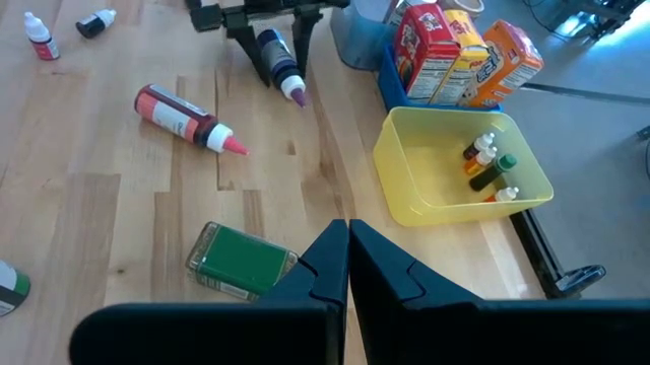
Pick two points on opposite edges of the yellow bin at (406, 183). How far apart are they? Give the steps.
Real size ≈ 19.6 cm
Edges: (376, 170), (533, 154)
Size in the image = sqrt((533 - 376)^2 + (170 - 154)^2) = 158 px
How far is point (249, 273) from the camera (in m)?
0.255
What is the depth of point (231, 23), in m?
0.357
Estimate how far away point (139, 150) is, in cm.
32.6
